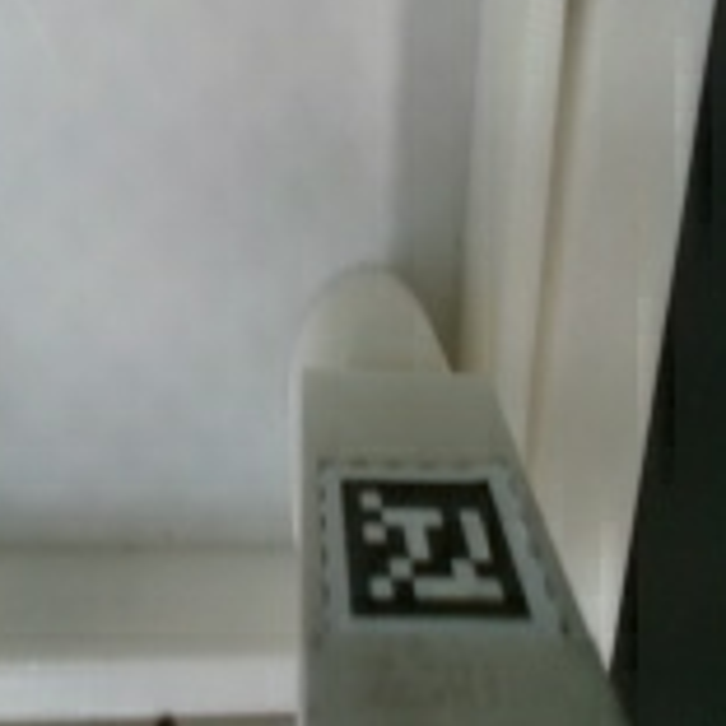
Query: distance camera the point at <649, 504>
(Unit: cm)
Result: 16.9 cm from the camera.
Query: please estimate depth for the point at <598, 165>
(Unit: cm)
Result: Looks like 12.2 cm.
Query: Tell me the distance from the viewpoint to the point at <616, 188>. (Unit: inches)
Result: About 4.9 in from the camera.
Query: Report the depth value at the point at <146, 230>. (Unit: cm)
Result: Somewhere near 14.0 cm.
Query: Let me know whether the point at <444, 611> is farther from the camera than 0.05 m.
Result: yep
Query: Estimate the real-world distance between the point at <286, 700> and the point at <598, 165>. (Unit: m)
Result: Straight line: 0.075 m.
